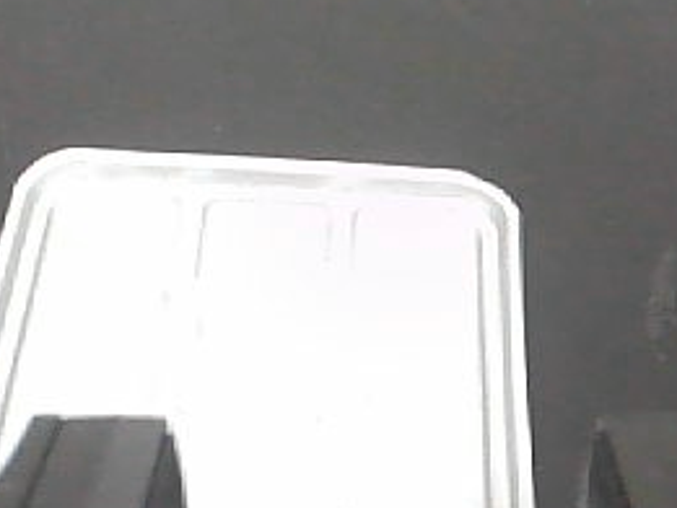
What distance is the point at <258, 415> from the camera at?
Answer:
Roughly 33.8 cm from the viewpoint.
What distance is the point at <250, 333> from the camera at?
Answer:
Roughly 35.3 cm from the viewpoint.
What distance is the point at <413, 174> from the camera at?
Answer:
Roughly 38.7 cm from the viewpoint.
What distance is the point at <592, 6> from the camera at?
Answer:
Roughly 44.2 cm from the viewpoint.
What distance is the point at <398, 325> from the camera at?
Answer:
Roughly 35.6 cm from the viewpoint.
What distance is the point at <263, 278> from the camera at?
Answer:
Roughly 36.4 cm from the viewpoint.
